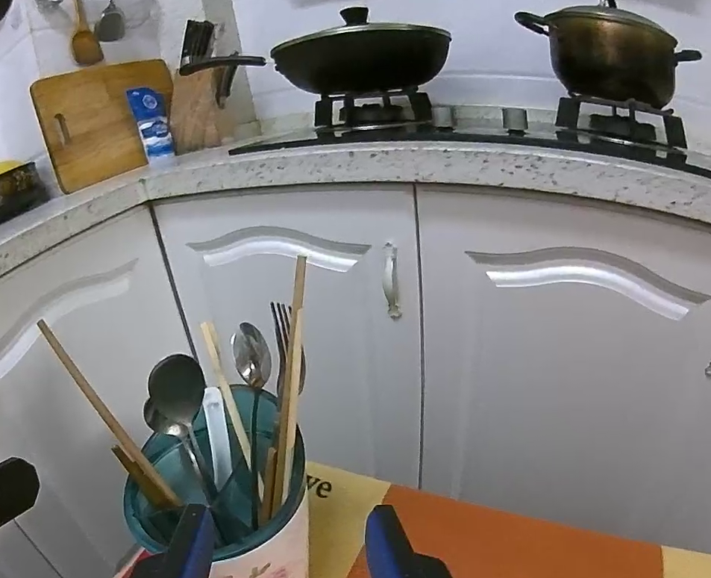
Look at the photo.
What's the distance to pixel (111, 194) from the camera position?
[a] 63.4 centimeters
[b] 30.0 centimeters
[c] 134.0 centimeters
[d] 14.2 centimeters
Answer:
a
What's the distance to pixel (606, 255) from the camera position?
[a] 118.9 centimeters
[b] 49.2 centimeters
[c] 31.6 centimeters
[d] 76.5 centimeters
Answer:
b
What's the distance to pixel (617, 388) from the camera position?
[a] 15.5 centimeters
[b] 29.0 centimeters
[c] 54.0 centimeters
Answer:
c
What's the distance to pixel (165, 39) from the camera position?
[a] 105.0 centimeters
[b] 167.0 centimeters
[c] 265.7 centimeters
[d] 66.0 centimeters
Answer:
a
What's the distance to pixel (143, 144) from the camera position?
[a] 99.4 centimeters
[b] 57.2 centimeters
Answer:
a
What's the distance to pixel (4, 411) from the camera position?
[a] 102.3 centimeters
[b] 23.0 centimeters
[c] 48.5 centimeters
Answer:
c
